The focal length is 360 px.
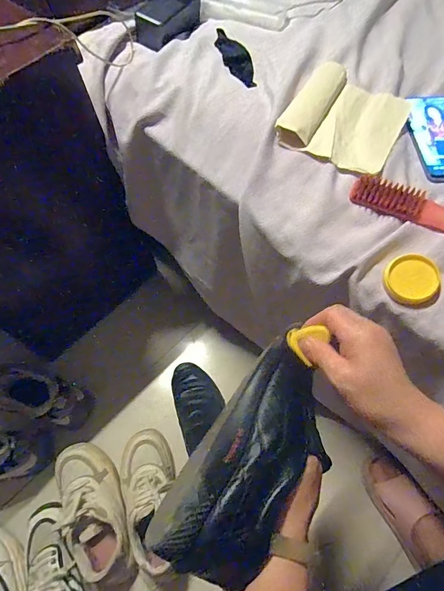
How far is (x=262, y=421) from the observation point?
305 millimetres

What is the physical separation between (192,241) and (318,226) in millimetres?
274

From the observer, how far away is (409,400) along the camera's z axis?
0.29m

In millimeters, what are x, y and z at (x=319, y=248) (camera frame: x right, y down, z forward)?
(120, -58, 448)

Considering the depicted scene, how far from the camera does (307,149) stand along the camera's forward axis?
47.3 cm

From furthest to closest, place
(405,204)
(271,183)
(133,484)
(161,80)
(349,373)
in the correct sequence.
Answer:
(133,484)
(161,80)
(271,183)
(405,204)
(349,373)

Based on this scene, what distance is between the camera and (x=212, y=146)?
0.50 m

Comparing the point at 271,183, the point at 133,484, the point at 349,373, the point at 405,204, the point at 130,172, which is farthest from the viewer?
the point at 133,484

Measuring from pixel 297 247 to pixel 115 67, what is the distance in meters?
0.41

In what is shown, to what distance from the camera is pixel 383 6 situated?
2.134 feet

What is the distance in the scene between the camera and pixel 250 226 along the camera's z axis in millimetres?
491

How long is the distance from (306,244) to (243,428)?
248 mm

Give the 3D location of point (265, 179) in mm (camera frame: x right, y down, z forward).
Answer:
(57, -153, 474)

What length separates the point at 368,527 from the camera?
0.69 m

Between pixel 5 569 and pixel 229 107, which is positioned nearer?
pixel 229 107

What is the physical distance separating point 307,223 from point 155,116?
0.958 feet

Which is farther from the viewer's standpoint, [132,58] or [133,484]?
[133,484]

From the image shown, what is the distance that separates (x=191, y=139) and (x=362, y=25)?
375mm

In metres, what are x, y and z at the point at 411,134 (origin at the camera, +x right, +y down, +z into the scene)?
(0.260, -0.221, 0.495)

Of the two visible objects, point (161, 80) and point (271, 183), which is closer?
point (271, 183)

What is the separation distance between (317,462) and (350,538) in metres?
0.52

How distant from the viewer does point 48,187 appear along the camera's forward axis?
722 millimetres

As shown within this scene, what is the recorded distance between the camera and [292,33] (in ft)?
2.04
